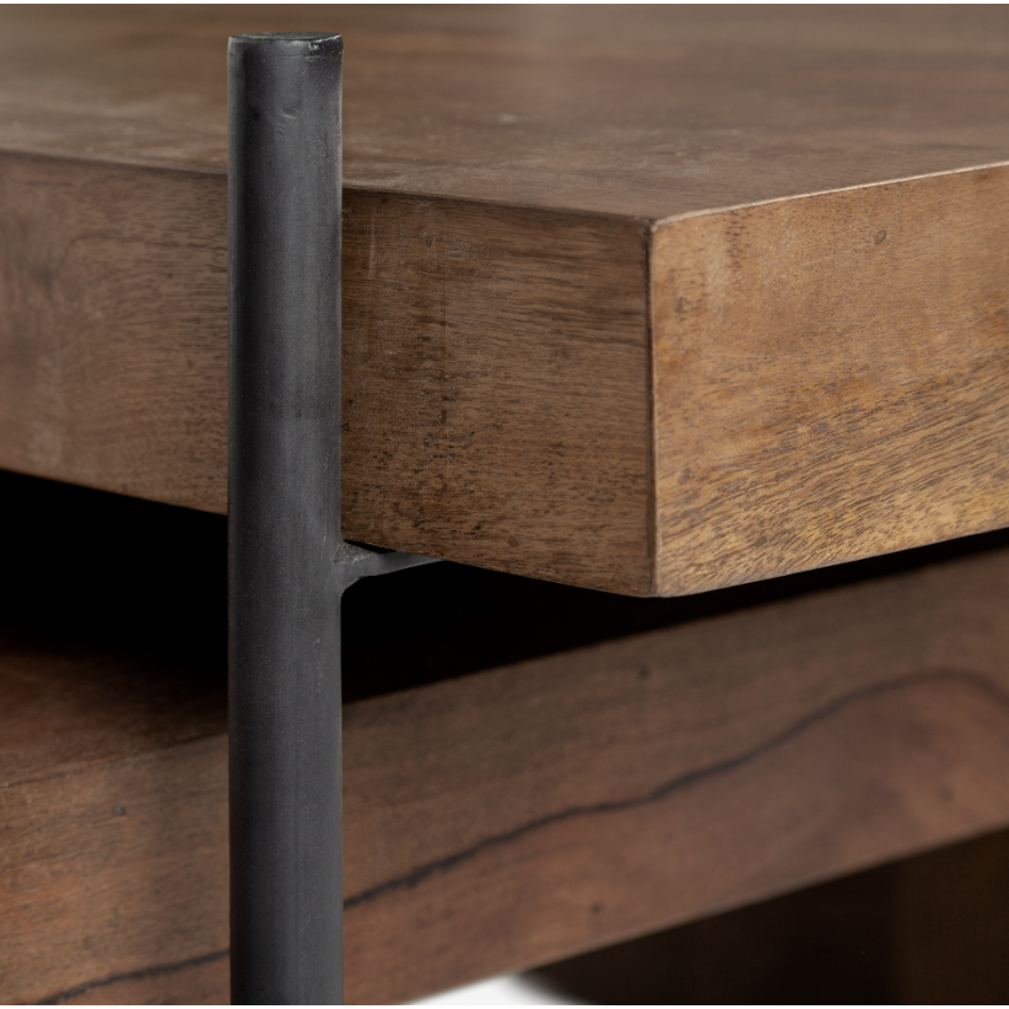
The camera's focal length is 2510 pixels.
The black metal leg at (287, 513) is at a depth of 414 mm.
